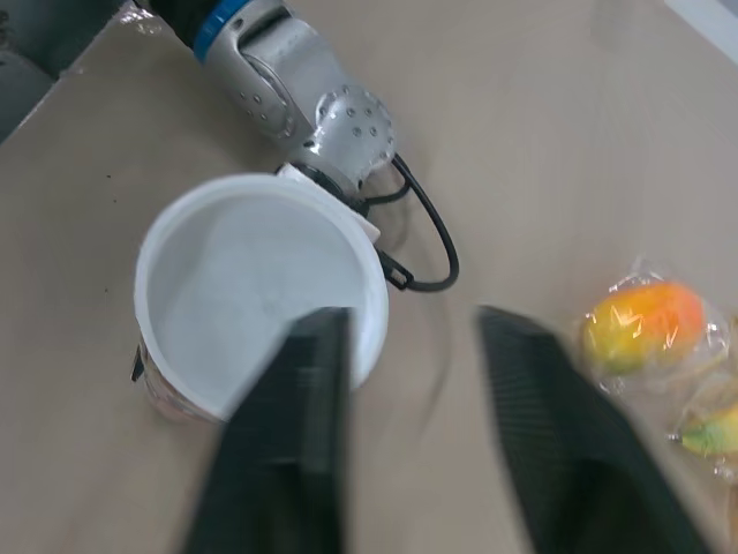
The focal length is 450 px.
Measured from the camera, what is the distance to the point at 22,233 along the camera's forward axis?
0.746ft

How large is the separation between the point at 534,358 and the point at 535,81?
0.406 meters

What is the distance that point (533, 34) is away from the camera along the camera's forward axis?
0.427m

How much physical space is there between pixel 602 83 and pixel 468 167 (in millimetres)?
211

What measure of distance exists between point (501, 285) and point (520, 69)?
0.690ft

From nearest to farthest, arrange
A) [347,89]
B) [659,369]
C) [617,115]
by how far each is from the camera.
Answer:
1. [347,89]
2. [659,369]
3. [617,115]

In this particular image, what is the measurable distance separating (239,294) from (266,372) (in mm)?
51

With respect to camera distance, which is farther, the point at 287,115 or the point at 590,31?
the point at 590,31

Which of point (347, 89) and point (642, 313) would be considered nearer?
point (347, 89)

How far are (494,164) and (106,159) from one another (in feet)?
0.894

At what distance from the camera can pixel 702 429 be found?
354mm

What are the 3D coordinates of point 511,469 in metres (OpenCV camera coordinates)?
(0.024, 0.033, 0.078)

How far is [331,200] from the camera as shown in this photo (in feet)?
0.395

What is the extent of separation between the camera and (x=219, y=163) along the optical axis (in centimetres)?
27.8

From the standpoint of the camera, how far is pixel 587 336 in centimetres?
34.0

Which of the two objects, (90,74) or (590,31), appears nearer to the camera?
(90,74)

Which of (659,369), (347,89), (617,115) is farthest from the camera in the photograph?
(617,115)

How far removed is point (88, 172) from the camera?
247mm

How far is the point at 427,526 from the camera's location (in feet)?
0.858

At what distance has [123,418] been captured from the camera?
223mm

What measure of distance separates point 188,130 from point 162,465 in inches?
7.53

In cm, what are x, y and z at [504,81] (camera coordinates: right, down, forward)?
(11.6, -17.2, 39.4)

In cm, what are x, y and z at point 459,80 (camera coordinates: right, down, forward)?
(7.3, -16.4, 37.3)
